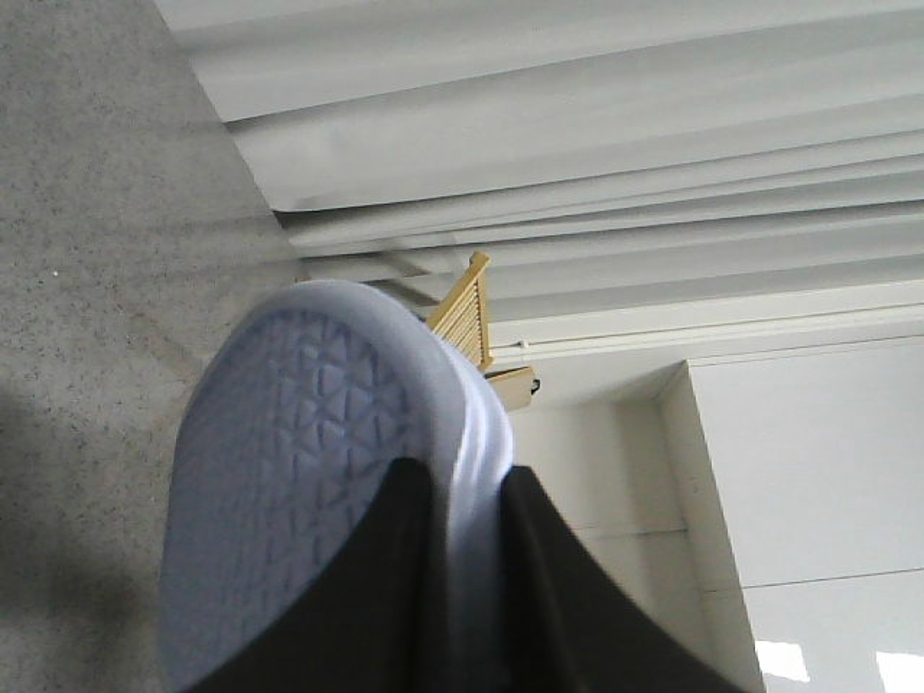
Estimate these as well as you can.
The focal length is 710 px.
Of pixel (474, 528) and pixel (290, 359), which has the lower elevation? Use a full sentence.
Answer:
Of pixel (474, 528) and pixel (290, 359), pixel (290, 359) is lower.
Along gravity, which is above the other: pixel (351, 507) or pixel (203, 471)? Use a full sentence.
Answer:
The one that's higher is pixel (351, 507).
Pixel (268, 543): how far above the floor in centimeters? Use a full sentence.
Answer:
Pixel (268, 543) is 19.7 cm above the floor.
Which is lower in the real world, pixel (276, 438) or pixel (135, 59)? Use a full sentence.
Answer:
The one that's lower is pixel (135, 59).
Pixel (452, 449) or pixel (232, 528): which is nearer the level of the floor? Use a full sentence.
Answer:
Of pixel (452, 449) and pixel (232, 528), pixel (232, 528) is lower.
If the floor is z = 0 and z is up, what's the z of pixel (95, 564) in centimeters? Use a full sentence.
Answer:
Pixel (95, 564) is 0.0 cm above the floor.
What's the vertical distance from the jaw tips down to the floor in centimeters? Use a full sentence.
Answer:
To bring its tips level with the floor, the hand must descend 23.8 cm.
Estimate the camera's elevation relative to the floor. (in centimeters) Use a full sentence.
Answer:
The camera is 24.3 cm above the floor.
